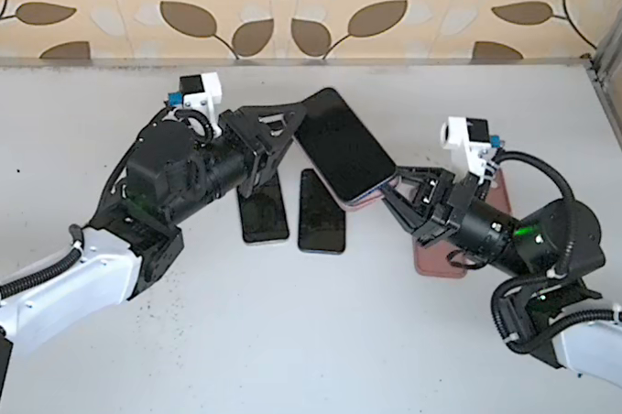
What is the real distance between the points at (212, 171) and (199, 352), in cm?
32.0
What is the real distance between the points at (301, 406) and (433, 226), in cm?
32.5
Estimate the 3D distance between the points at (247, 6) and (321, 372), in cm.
61.0
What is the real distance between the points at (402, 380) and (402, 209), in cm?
30.1
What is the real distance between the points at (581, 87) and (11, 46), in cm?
103.2
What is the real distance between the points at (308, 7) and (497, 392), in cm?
66.4
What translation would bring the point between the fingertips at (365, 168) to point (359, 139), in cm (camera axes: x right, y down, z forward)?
-0.6, -3.2, 0.8
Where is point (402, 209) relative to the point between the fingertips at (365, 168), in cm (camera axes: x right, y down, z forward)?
3.3, 4.0, -2.9
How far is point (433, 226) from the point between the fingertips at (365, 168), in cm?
9.5
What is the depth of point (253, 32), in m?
1.213
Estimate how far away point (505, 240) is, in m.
0.687
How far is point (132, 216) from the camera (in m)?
0.672
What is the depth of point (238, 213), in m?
1.024
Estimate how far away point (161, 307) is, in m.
0.933
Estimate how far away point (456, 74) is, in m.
1.241
